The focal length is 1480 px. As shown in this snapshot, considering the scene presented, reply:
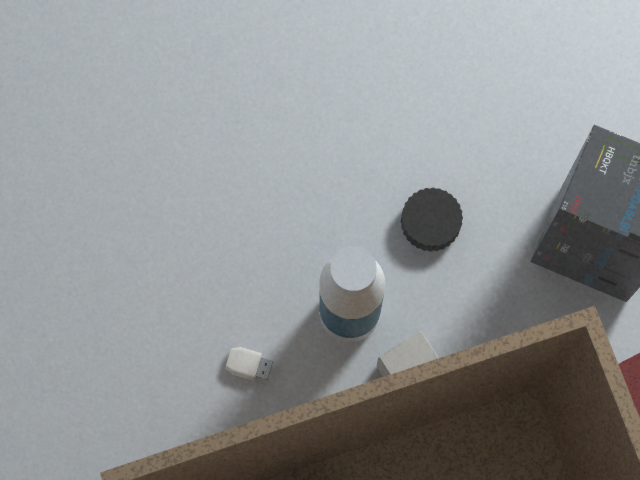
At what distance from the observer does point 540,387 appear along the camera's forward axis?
3.420 ft

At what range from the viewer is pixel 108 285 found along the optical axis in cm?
109.2

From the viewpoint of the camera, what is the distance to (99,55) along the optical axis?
3.741 ft

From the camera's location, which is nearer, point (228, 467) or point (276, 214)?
point (228, 467)

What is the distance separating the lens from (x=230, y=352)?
107.0cm

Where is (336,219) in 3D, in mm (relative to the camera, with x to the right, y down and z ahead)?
(12, -15, 1105)

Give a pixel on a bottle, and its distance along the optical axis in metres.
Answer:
(351,294), 0.966 metres

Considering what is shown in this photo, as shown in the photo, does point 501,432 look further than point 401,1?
No

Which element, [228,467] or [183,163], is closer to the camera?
[228,467]

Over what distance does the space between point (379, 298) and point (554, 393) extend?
136mm

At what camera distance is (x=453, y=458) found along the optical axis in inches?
41.48

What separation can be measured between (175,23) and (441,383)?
0.409 m

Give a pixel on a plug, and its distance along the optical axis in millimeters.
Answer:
(248,364), 1067 millimeters

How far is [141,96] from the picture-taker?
113.1cm

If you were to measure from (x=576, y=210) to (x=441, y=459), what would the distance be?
0.213 metres

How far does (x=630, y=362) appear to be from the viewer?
42.32 inches

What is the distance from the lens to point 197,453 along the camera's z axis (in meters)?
0.838

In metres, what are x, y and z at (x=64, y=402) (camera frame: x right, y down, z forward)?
(-0.184, 0.117, 1.069)

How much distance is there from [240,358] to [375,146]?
0.631ft
